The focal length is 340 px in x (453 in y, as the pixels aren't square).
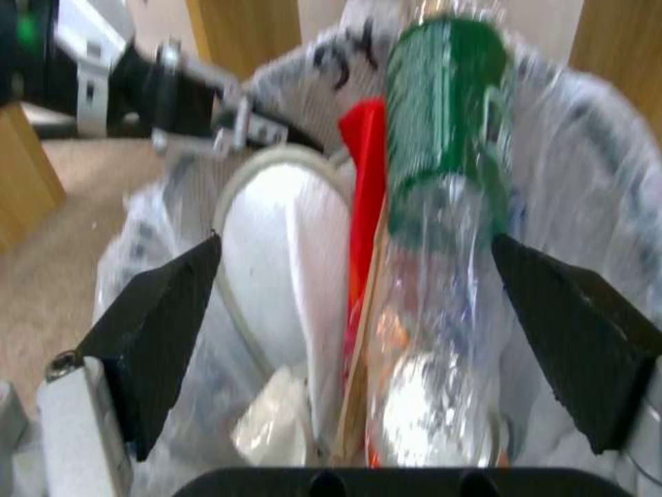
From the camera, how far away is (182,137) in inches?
8.06

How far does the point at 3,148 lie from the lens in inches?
30.26

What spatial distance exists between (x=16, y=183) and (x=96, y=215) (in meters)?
0.178

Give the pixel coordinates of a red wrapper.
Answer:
(365,165)

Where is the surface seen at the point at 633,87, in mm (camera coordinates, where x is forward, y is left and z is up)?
(507, -456, 182)

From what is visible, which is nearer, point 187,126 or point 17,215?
point 187,126

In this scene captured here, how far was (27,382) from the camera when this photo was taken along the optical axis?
544 mm

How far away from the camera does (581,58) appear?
0.631 metres

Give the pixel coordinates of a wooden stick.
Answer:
(358, 373)

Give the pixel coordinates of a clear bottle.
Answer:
[441, 207]

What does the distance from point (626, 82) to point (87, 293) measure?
99.6 centimetres

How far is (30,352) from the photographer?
586 mm

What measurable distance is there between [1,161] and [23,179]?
1.87 inches

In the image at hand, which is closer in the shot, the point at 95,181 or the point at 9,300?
the point at 9,300

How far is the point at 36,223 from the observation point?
0.838 metres

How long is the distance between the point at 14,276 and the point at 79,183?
289 millimetres

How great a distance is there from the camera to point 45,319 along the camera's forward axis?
0.630 m

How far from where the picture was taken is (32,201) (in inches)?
32.65

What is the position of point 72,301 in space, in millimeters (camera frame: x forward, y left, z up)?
(653, 514, -80)

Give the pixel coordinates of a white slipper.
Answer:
[289,234]
